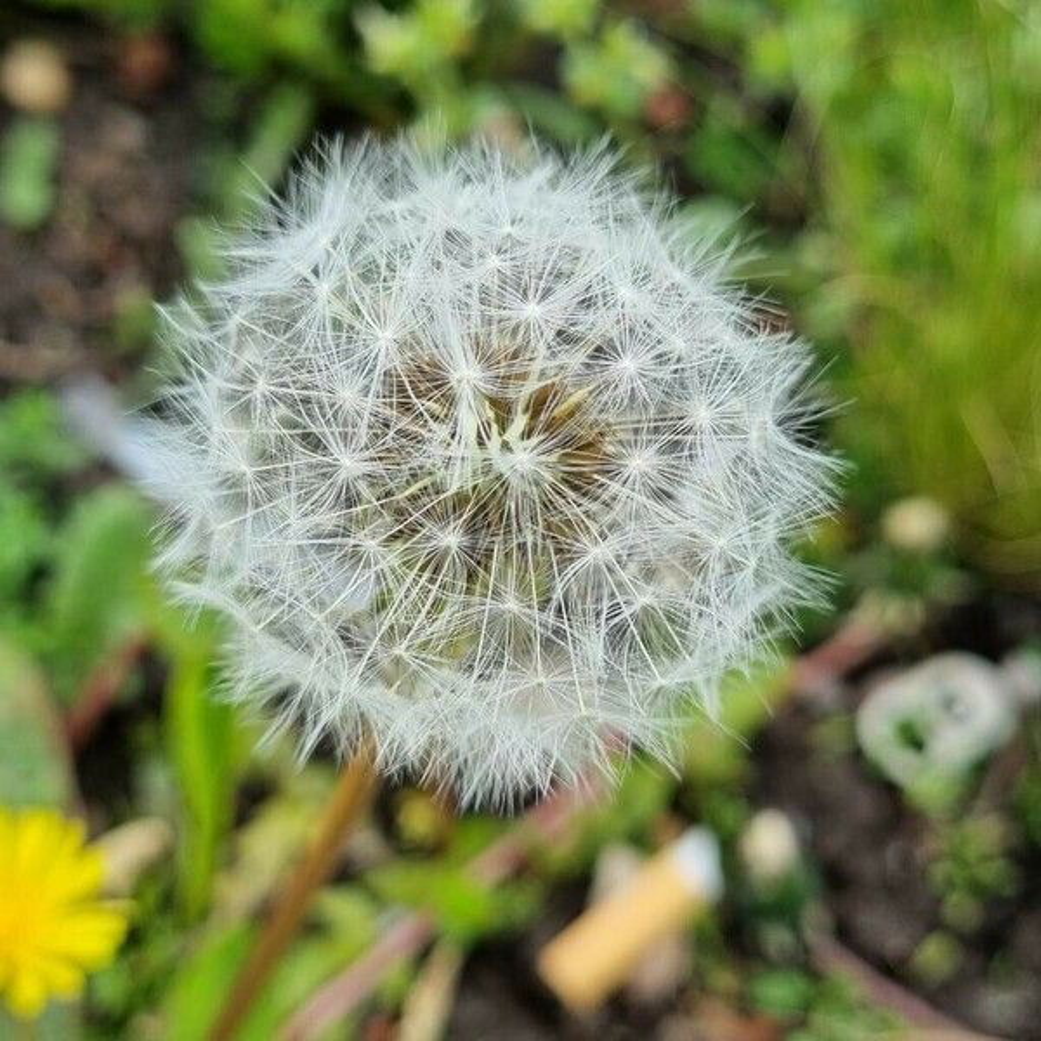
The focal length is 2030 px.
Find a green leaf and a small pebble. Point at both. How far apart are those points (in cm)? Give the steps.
Green leaf: at (200, 764), depth ≈ 19.0 cm
Small pebble: at (916, 524), depth ≈ 22.9 cm
Gap in the image plane ≈ 7.8 cm
Depth gap = 22.9 − 19.0 = 3.9 cm
Straight-line distance = √(gap in the image plane² + depth gap²) = √(7.8² + 3.9²) = 8.7 cm
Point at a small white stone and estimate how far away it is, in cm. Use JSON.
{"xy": [769, 845], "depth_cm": 22.5}
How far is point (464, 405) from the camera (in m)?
0.16
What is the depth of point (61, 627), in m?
0.22
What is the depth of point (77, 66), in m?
0.26
